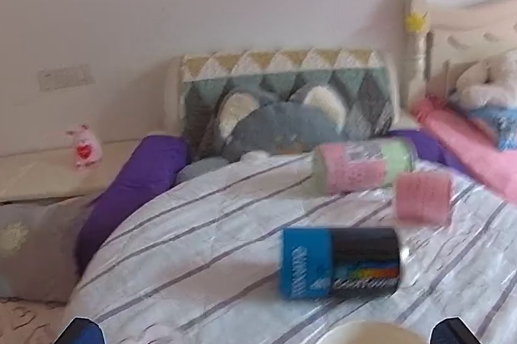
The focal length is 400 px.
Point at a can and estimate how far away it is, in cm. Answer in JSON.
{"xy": [321, 261], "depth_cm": 33.1}
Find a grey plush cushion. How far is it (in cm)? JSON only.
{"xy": [15, 250], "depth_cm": 97.1}
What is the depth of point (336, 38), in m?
1.28
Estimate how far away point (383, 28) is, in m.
1.26
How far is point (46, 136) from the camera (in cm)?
145.0
